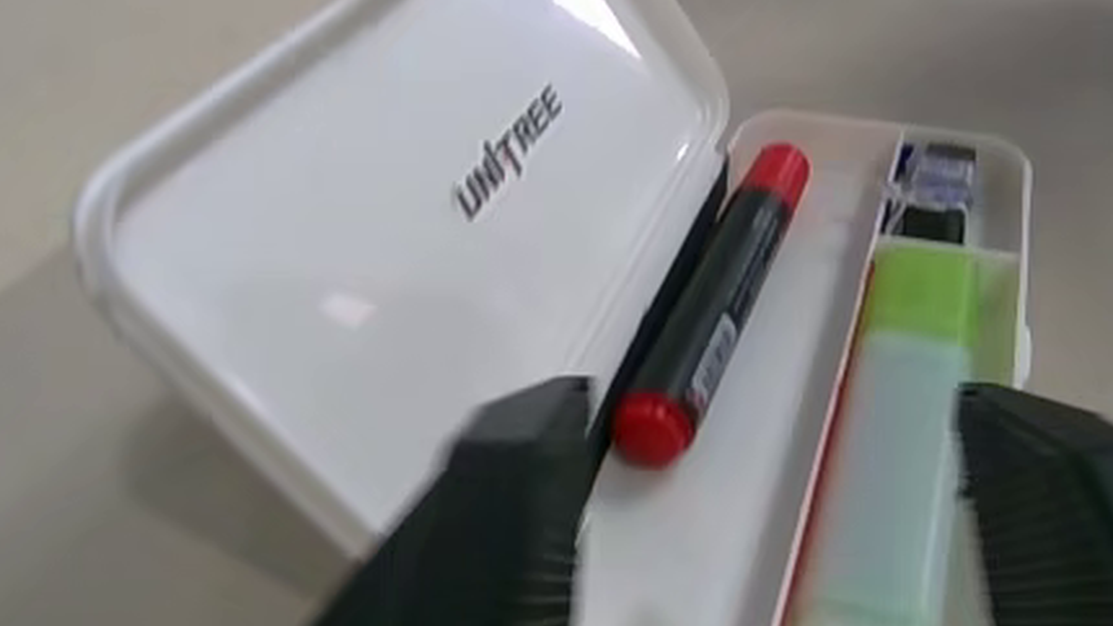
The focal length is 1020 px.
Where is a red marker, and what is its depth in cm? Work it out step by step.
Location: (715, 303)
Edges: (681, 290), (747, 321)
Size in pixels = √((747 − 681)² + (321 − 290)²) = 73 px
Physical size ≈ 1.7 cm
Distance = focal length × physical size ÷ size in pixels = 1020 × 1.7 ÷ 73 = 23.8 cm
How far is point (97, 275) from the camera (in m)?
0.139
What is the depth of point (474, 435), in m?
0.084
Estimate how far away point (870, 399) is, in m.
0.214
